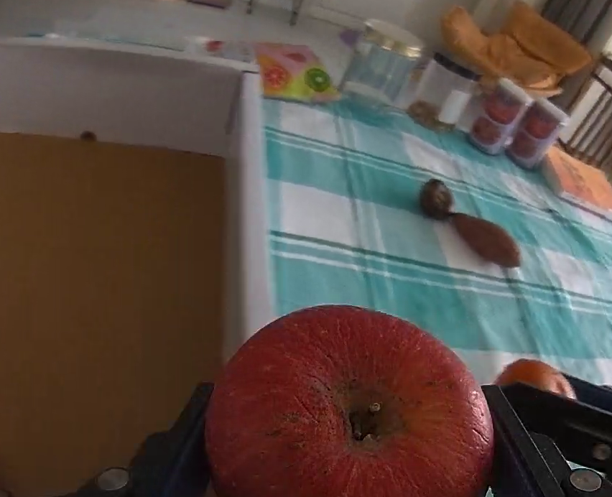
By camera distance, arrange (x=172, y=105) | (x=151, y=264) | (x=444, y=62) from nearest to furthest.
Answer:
(x=151, y=264)
(x=172, y=105)
(x=444, y=62)

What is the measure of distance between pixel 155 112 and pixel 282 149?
0.501ft

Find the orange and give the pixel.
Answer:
(536, 376)

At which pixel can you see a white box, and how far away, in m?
(252, 202), 0.257 m

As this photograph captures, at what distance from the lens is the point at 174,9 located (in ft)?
6.784

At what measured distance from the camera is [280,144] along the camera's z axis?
1.621 ft

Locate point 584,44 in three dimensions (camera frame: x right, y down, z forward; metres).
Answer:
(1.627, -1.267, 2.073)

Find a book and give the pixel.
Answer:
(586, 184)

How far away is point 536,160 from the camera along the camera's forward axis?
2.229 feet

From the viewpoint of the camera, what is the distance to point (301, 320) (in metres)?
0.098

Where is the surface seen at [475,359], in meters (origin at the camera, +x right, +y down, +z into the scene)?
(0.148, 0.097, 0.360)

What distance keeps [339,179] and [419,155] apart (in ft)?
0.539

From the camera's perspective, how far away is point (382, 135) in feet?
1.931

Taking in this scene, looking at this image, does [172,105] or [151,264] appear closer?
[151,264]

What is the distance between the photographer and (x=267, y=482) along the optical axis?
7.4cm

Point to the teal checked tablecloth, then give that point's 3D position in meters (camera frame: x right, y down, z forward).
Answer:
[568, 303], at (0.315, 0.063, 0.465)

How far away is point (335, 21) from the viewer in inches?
101.46

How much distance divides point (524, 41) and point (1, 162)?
102.29 inches

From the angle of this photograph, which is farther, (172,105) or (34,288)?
(172,105)

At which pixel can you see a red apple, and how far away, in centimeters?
(350,450), 7.7 centimeters

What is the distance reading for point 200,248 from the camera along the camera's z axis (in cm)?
34.8

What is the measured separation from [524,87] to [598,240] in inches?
56.06

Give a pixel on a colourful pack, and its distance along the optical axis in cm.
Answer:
(291, 70), 56.1 cm
